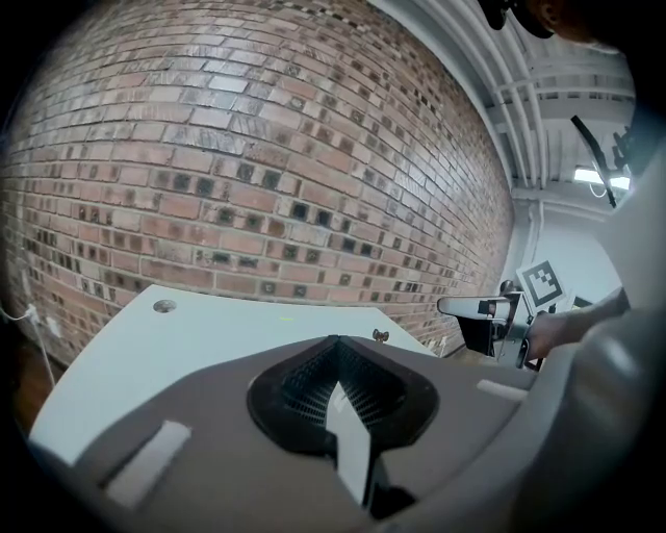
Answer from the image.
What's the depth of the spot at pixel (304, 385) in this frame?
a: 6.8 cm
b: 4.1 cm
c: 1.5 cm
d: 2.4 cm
a
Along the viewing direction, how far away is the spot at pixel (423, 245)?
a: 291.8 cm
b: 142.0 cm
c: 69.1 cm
c
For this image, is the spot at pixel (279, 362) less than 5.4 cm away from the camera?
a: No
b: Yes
a
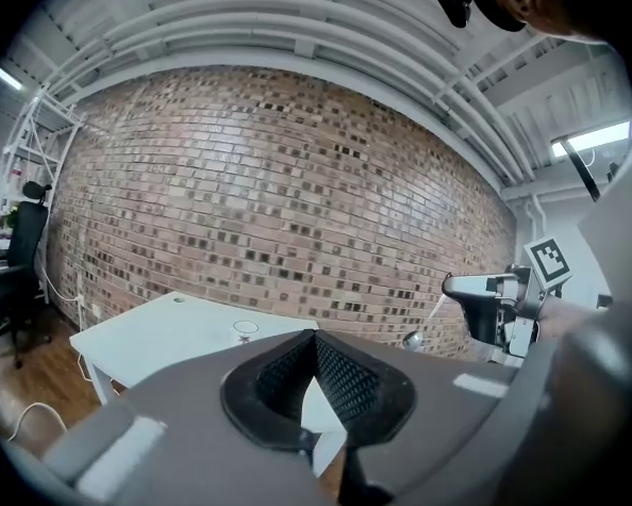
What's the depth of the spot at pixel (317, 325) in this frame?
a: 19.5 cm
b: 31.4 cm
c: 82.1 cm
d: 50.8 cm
c
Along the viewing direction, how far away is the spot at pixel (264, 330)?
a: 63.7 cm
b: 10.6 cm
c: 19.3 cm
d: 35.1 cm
a
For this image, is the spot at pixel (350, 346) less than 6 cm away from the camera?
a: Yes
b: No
b
